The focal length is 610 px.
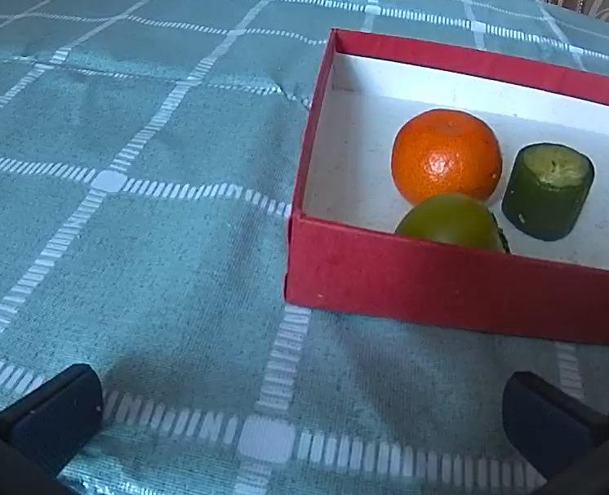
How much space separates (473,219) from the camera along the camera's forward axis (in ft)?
0.602

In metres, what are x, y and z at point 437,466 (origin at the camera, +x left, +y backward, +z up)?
(-0.034, -0.148, -0.057)

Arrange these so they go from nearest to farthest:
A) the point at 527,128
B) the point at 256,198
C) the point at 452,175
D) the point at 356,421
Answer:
the point at 356,421 → the point at 452,175 → the point at 256,198 → the point at 527,128

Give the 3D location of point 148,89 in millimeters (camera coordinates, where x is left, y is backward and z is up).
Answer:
(84, -312, 84)

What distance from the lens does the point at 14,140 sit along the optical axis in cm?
25.9

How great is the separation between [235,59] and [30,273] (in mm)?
213

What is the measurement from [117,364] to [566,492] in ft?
0.418

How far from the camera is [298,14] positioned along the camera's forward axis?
1.483ft

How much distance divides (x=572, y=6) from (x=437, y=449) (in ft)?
2.784

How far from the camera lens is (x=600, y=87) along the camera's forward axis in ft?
1.043

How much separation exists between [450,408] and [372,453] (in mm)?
28

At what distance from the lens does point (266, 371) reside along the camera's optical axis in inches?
6.67

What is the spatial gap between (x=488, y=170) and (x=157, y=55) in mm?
226

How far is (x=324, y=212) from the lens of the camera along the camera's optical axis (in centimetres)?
23.1

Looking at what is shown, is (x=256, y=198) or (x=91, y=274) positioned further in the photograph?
(x=256, y=198)

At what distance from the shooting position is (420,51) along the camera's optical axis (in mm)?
320

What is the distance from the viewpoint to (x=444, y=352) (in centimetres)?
18.2

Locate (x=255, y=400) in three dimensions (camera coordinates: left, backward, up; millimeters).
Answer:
(13, -161, -41)

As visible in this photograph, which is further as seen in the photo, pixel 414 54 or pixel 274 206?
pixel 414 54

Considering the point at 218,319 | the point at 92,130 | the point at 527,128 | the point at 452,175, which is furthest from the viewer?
the point at 527,128

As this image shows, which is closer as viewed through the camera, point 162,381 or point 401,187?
point 162,381

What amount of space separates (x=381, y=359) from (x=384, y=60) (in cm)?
20.0

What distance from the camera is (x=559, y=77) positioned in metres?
0.318
